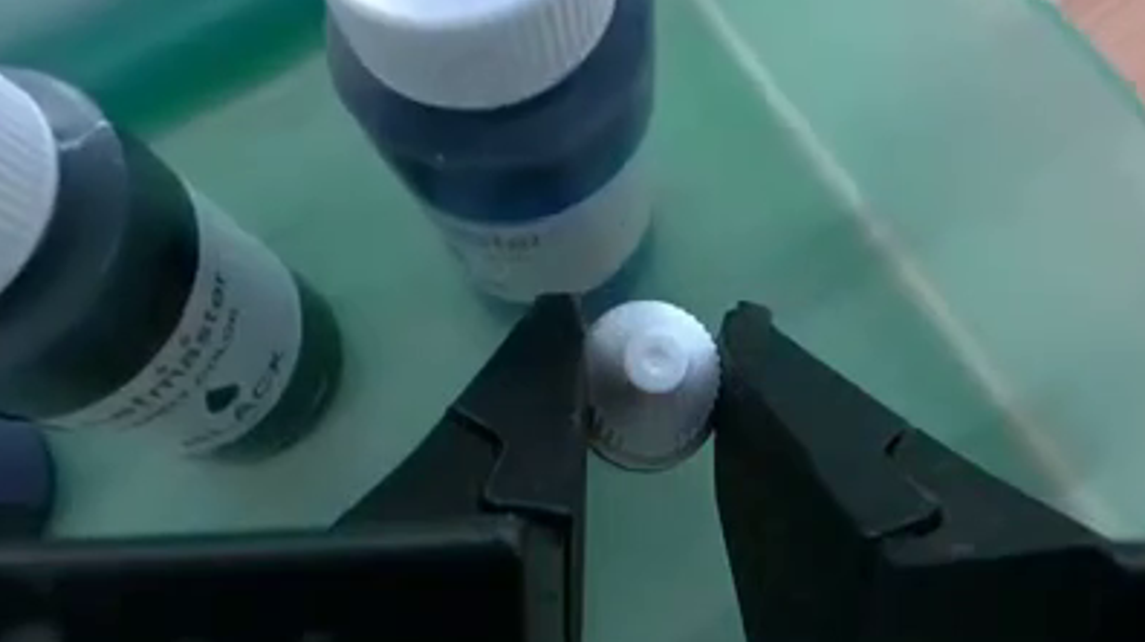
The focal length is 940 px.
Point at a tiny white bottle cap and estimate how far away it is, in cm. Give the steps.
Pixel: (654, 368)
Edges: (652, 302), (652, 469)
Size in the image = 469 - 302 = 167 px
Actual size ≈ 1.7 cm
Depth = focal length * actual size / size in the image = 940 * 1.7 / 167 = 9.6 cm
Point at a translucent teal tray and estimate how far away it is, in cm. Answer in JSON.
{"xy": [932, 186], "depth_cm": 16.8}
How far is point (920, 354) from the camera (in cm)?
15.7
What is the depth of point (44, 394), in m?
0.097
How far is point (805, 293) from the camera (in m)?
0.163
